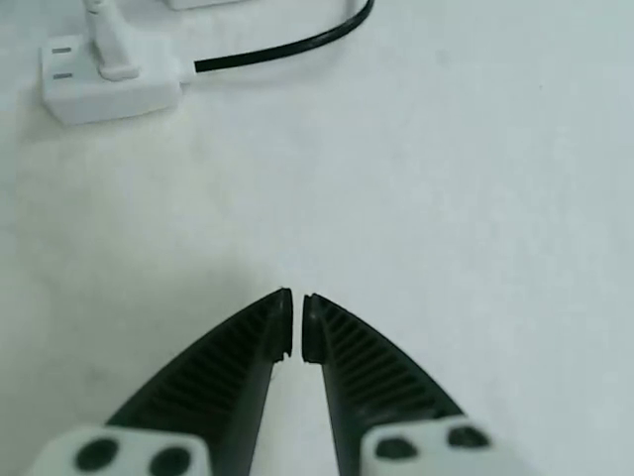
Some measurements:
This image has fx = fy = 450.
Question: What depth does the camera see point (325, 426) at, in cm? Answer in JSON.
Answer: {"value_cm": 14.7}

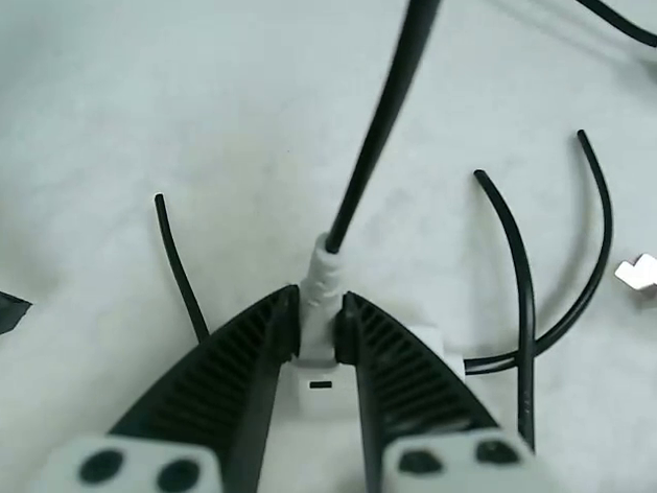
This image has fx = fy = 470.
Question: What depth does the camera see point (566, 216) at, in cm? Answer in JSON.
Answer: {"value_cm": 19.4}

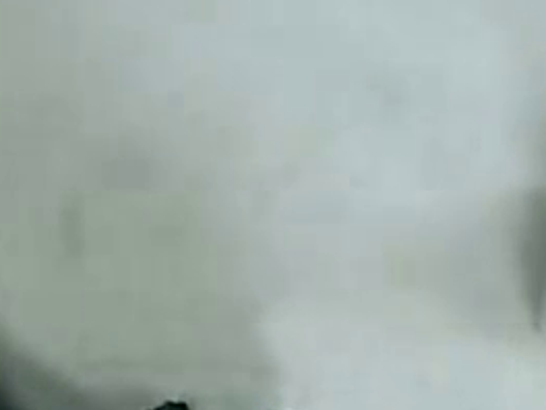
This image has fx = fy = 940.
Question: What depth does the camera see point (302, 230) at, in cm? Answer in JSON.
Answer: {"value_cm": 17.9}

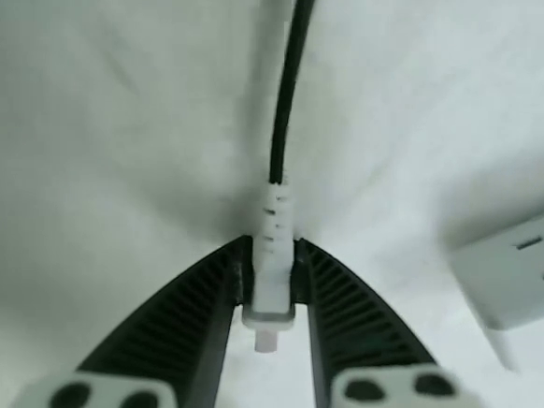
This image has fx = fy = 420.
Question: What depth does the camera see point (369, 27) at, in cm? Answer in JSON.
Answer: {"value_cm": 9.2}

